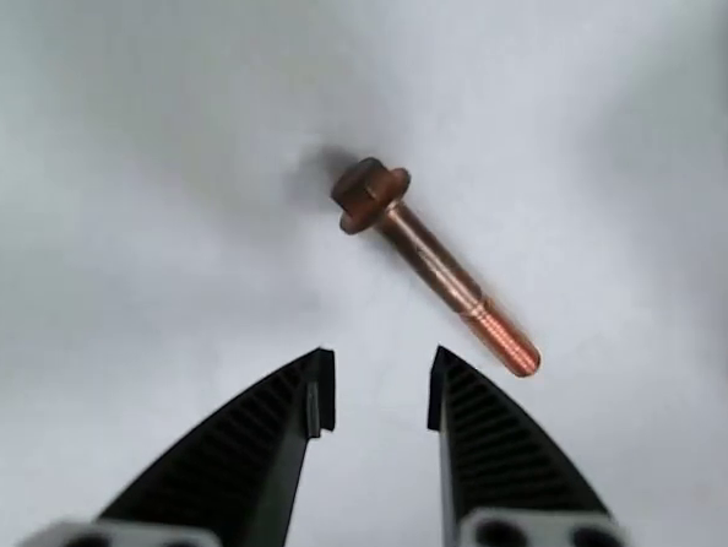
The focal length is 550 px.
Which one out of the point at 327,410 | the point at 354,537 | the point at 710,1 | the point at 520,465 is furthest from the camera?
the point at 354,537

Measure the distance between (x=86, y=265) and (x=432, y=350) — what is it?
0.309ft

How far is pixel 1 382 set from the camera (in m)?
0.14

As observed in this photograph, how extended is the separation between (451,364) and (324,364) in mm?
28

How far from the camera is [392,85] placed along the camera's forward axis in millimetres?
137

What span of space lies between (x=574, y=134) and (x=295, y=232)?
78 millimetres

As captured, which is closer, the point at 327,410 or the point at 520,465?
the point at 520,465

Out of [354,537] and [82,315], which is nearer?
[82,315]

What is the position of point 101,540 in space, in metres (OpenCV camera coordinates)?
(-0.034, 0.034, 0.071)

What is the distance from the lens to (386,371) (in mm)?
159

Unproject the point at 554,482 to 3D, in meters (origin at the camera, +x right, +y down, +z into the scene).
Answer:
(0.029, 0.032, 0.085)

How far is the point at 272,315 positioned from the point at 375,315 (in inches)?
1.11

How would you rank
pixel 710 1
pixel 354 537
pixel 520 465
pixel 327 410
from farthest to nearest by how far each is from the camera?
pixel 354 537 → pixel 710 1 → pixel 327 410 → pixel 520 465

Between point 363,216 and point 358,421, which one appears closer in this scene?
point 363,216

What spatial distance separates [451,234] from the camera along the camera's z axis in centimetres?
15.0

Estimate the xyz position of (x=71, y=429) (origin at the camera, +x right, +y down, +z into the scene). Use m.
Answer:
(-0.079, 0.042, 0.149)

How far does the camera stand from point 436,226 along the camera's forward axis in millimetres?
148

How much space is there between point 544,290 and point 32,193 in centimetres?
13.5

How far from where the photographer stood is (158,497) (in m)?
0.08

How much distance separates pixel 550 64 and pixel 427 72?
32 mm

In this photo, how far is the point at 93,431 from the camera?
0.493 feet

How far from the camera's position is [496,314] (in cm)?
15.1

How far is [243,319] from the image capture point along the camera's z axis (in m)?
0.15
